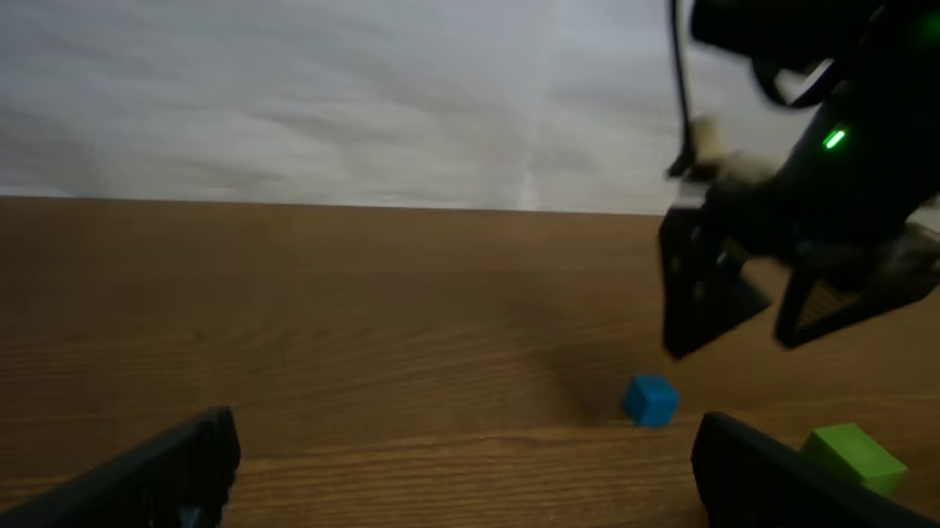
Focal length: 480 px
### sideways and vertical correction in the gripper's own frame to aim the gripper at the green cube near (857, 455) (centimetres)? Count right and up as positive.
[20.3, -12.8]

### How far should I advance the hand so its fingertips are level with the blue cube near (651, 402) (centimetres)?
19.7

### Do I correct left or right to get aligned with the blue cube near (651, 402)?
right

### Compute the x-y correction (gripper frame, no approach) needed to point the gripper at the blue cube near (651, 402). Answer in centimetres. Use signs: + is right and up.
[12.4, -16.5]

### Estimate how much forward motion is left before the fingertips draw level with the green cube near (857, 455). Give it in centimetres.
12.1

